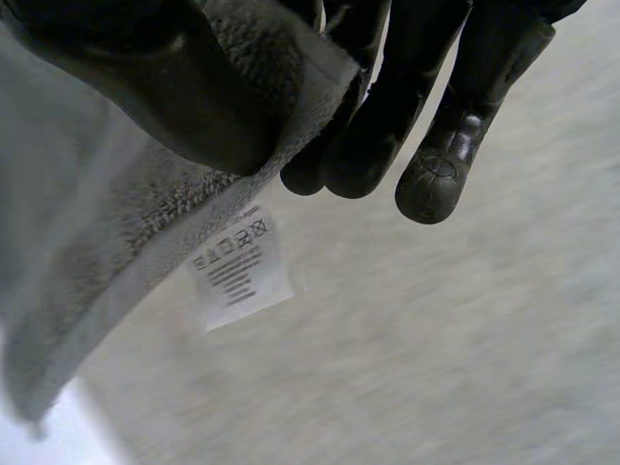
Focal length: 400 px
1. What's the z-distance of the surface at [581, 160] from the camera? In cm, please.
About 58.5 cm.
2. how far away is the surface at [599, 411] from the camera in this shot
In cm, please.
About 58.1 cm.
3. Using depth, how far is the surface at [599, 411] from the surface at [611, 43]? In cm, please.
About 53.4 cm.
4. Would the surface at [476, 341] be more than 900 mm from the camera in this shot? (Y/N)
N.
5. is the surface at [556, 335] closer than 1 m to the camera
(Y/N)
Y.
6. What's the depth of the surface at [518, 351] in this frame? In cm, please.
About 58.1 cm.
